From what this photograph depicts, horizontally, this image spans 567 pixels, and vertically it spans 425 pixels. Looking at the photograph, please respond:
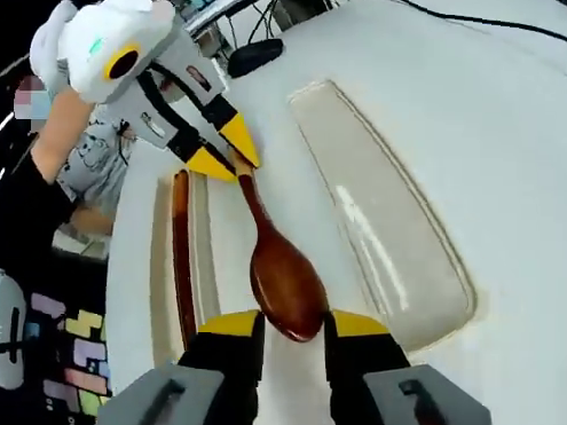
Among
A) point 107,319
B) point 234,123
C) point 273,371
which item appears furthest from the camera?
point 107,319

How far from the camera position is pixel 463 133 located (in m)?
0.131

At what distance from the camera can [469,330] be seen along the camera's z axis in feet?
0.278

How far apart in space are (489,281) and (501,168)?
0.075 meters

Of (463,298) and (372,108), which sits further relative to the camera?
(372,108)

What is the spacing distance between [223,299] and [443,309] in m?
0.137

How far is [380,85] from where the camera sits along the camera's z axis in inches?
7.40

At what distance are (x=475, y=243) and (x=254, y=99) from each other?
0.884 feet

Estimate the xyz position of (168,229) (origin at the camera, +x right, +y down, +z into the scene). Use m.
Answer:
(-0.114, 0.018, 0.222)

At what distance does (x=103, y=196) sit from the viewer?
57.1 cm

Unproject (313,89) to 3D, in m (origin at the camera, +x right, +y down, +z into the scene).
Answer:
(0.030, -0.127, 0.227)

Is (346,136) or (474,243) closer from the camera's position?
(474,243)

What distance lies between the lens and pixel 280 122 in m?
0.223

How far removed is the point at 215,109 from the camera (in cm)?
16.7

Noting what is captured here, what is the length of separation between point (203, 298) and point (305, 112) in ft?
0.596

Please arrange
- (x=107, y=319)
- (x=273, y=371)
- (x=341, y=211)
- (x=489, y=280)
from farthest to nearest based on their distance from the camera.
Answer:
(x=107, y=319), (x=341, y=211), (x=273, y=371), (x=489, y=280)

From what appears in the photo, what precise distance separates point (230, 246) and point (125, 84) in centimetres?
14.5

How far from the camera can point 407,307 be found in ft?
0.350

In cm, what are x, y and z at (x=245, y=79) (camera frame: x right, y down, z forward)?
(-5.8, -19.5, 31.6)

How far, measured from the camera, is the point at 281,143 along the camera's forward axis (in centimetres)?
20.6

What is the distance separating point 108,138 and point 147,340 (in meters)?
0.627

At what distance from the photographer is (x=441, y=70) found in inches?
6.46

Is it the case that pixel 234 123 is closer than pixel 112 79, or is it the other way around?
pixel 112 79
